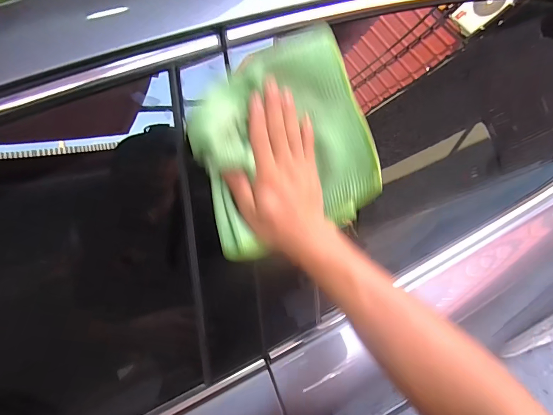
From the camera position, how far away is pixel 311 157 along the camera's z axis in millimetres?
389

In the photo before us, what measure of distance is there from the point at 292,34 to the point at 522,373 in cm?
147.2

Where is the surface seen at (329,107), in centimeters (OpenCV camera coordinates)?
(6.2, -11.6, 38.9)

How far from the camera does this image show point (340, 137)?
39.7 centimetres

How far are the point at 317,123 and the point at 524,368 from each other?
140.5 cm

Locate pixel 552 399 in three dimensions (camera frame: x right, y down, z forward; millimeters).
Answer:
(967, 670, 1166)

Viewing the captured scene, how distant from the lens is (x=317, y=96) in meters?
0.38

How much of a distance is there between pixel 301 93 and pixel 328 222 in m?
0.15

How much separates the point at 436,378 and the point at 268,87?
0.32 meters

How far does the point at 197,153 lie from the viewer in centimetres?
31.5

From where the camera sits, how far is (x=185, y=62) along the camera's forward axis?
340mm

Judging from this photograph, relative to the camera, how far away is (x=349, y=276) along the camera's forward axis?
1.095 feet

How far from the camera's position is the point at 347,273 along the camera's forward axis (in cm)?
33.4

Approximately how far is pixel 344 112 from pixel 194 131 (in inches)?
7.01

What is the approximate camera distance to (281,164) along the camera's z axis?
35.5 cm

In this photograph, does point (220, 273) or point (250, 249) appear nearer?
point (250, 249)

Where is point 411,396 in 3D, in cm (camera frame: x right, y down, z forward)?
(12.2, 17.0, 30.2)

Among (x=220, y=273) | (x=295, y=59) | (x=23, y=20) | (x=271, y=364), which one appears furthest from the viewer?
(x=220, y=273)

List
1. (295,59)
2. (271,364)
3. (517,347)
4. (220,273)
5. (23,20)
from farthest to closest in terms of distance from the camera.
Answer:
(517,347) > (220,273) > (23,20) > (271,364) > (295,59)

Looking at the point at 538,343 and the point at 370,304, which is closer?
the point at 370,304

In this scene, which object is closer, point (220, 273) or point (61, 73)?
point (61, 73)

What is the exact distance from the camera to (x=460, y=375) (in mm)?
275

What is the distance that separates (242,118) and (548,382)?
1508 millimetres
